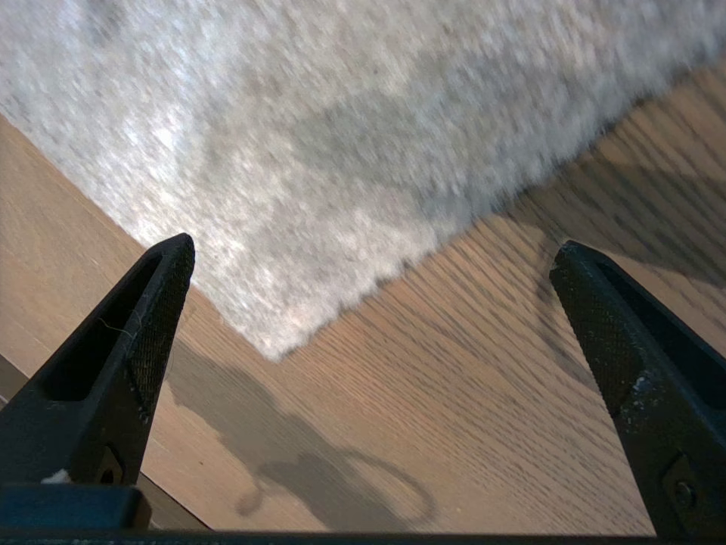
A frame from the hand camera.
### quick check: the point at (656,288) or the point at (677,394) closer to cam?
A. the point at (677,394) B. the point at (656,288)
A. the point at (677,394)

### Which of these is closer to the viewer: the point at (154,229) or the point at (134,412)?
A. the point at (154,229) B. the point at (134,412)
B. the point at (134,412)

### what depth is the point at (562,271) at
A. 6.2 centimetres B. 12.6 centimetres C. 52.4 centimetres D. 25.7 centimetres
B. 12.6 centimetres

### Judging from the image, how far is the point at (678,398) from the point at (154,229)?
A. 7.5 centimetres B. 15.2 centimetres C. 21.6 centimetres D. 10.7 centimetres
C. 21.6 centimetres

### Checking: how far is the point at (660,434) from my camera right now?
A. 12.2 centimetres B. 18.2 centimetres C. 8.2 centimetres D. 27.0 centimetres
C. 8.2 centimetres

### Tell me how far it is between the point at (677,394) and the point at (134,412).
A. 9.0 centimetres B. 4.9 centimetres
A. 9.0 centimetres

